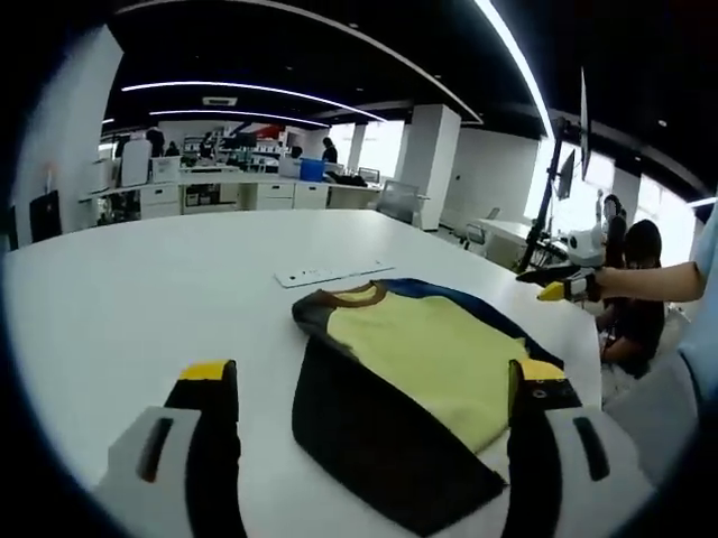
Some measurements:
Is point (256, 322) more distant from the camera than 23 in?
Nope
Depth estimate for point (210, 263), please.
Around 41.2 cm
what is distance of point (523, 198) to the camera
Around 399.3 cm
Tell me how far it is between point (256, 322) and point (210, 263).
Around 22.1 cm
